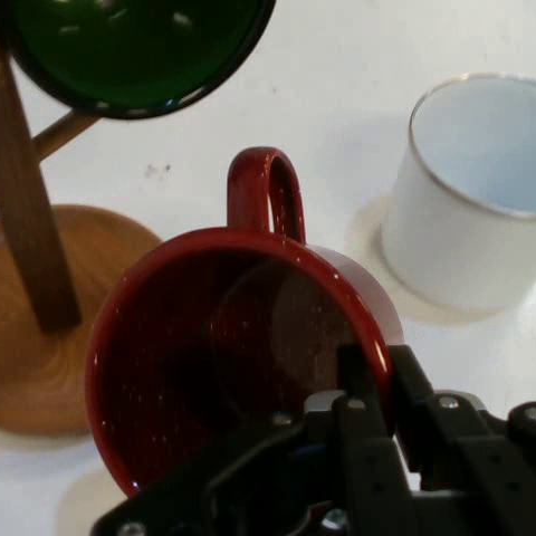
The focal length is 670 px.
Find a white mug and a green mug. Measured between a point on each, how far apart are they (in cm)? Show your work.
White mug: at (500, 189), depth: about 35.4 cm
Green mug: at (131, 44), depth: about 22.7 cm
Gap in the image plane: about 17.3 cm
Depth gap = 35.4 - 22.7 = 12.7 cm
Straight-line distance = sqrt(gap in the image plane^2 + depth gap^2) = sqrt(17.3^2 + 12.7^2) = 21.5 cm
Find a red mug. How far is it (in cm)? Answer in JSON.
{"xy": [232, 334], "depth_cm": 24.6}
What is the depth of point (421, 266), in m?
0.393
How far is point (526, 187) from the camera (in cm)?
35.3
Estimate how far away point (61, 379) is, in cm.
36.4
